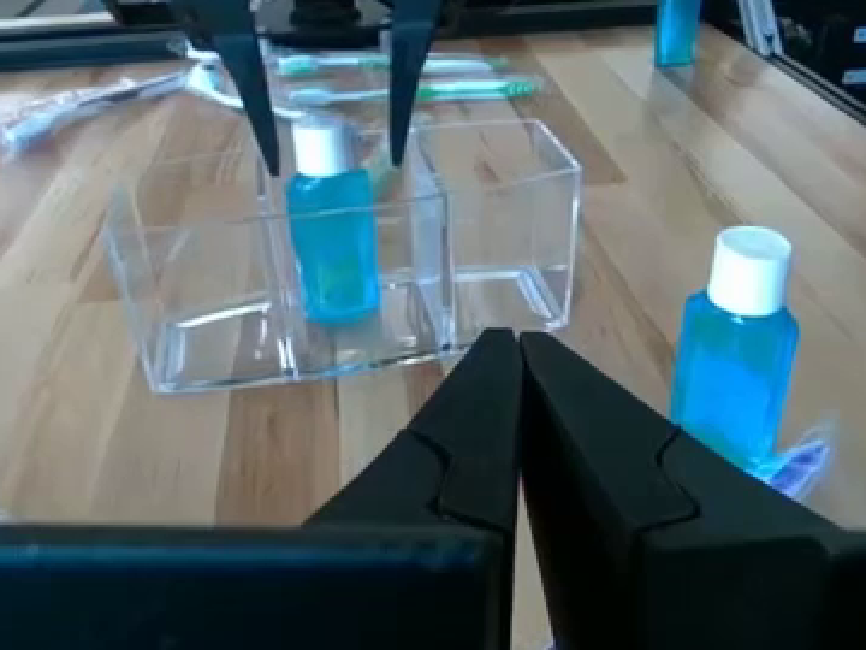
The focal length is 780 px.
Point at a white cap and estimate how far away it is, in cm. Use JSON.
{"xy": [754, 251], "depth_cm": 24.6}
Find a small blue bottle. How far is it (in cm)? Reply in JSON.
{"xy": [679, 18], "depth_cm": 71.7}
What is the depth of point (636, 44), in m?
0.816
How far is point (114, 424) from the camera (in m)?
0.333
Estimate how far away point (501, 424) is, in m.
0.076
